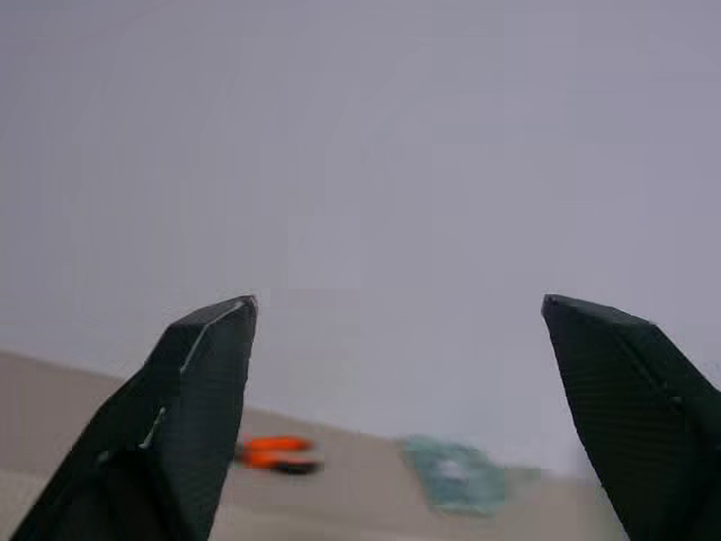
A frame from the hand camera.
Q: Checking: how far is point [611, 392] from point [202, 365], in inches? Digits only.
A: 2.6
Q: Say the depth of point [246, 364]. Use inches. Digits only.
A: 3.8
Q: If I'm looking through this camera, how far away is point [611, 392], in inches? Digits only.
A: 2.9
